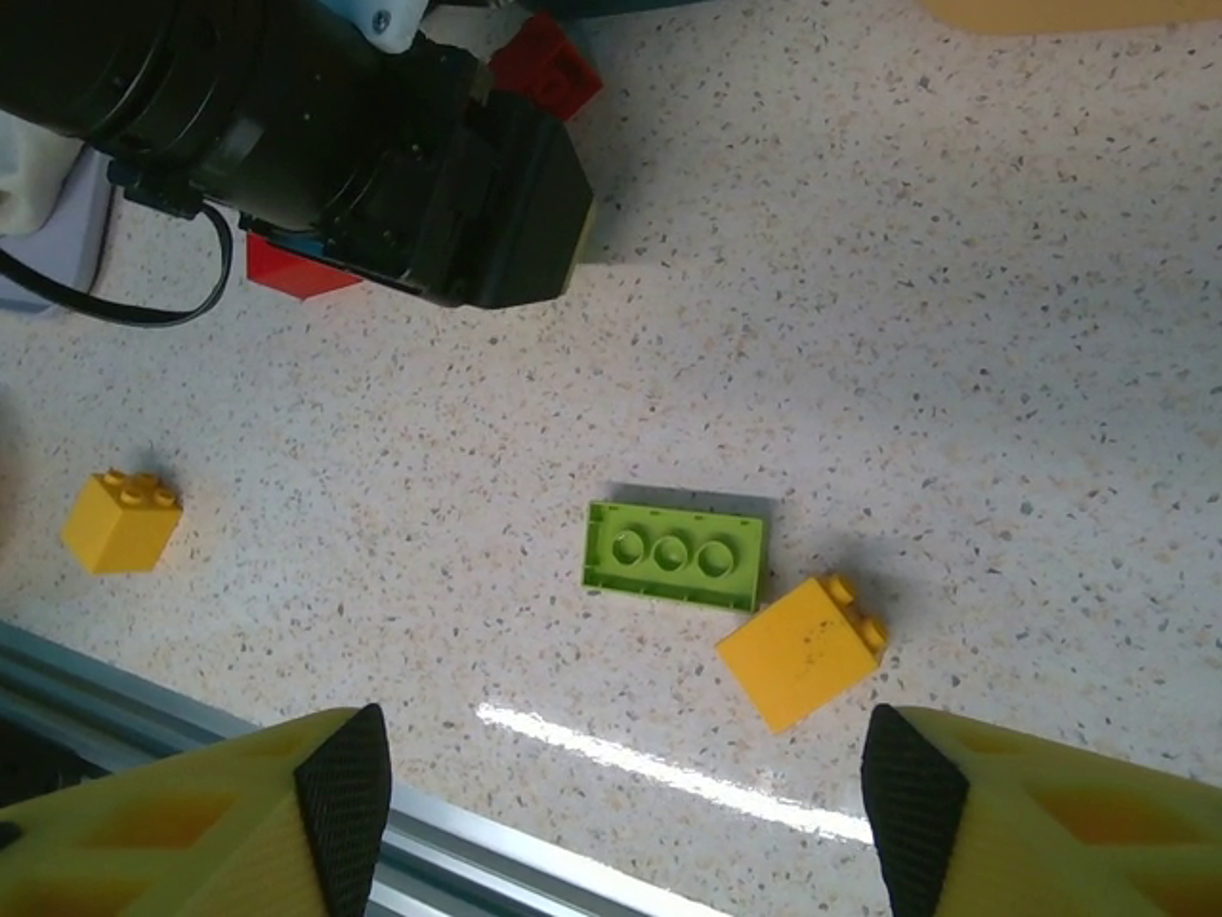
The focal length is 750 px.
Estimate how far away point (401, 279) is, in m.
0.192
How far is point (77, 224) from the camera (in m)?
0.423
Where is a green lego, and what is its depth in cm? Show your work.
Pixel: (701, 558)
Edge pixels: (670, 598), (681, 510)
Apparent size = sqrt((681 - 670)**2 + (598 - 510)**2) = 89 px
Actual size ~ 3.1 cm
Distance = focal length * actual size / apparent size = 750 * 3.1 / 89 = 26.1 cm
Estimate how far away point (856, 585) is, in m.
0.245
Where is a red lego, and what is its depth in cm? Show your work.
Pixel: (541, 65)
Edge pixels: (512, 40), (579, 108)
Apparent size = sqrt((579 - 512)**2 + (108 - 40)**2) = 95 px
Actual size ~ 3.5 cm
Distance = focal length * actual size / apparent size = 750 * 3.5 / 95 = 27.6 cm
